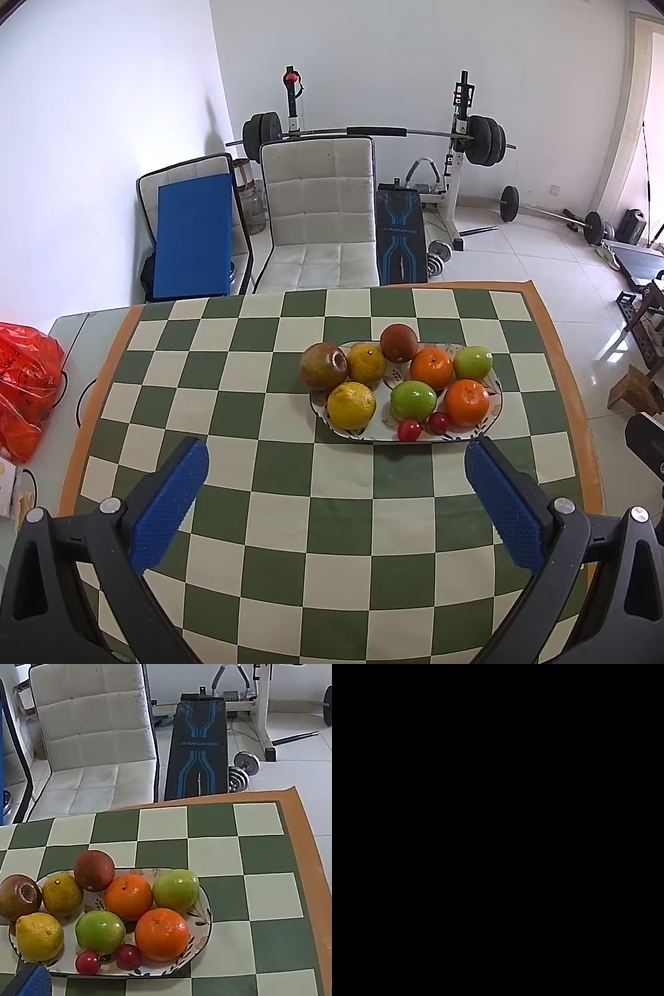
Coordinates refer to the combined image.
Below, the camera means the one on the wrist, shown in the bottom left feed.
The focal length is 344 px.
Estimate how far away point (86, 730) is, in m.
1.070
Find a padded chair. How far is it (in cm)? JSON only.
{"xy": [96, 729], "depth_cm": 107.3}
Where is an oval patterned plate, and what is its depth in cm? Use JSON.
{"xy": [202, 930], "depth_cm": 41.4}
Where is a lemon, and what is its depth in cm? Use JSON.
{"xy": [38, 935], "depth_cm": 37.5}
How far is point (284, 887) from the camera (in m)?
0.473
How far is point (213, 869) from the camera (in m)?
0.499
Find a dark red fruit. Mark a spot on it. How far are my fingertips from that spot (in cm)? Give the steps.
Where the fingertips would meet: at (192, 962), depth ≈ 12.9 cm
Dark red fruit: at (94, 870), depth ≈ 42.2 cm
Ahead = object depth − fingertip depth = 42.2 − 12.9 = 29.3 cm
Right of the fingertips ≈ -12.1 cm
Down from the fingertips ≈ -3.4 cm
Total distance = √(ahead² + right² + down²) = √(29.3² + (-12.1)² + (-3.4)²) = 31.9 cm
